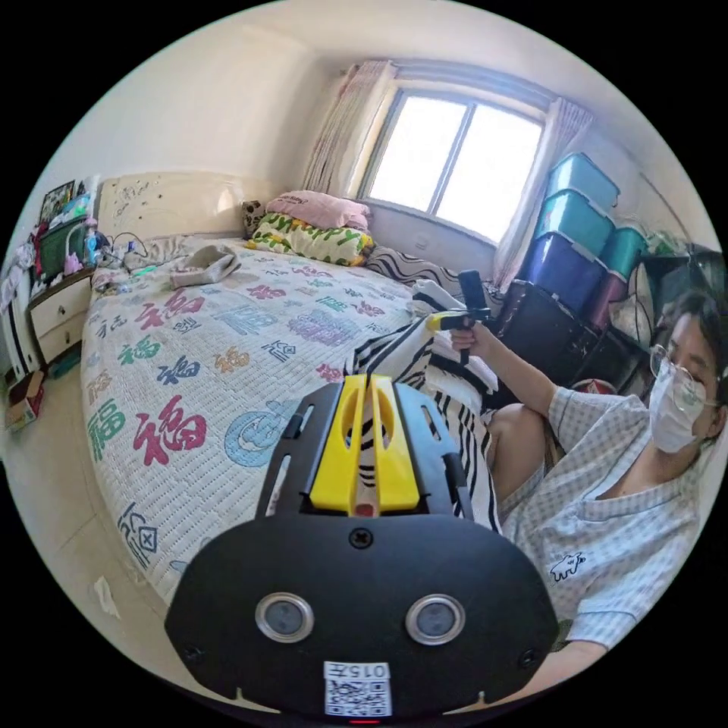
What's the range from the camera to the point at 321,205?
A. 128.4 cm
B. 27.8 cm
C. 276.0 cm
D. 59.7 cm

A

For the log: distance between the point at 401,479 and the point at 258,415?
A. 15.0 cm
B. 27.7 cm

B

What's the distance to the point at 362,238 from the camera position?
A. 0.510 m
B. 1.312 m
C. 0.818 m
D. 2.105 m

B

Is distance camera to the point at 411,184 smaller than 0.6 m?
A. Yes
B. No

B

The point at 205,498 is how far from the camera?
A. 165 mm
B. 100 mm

A

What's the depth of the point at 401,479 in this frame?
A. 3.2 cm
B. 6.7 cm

B

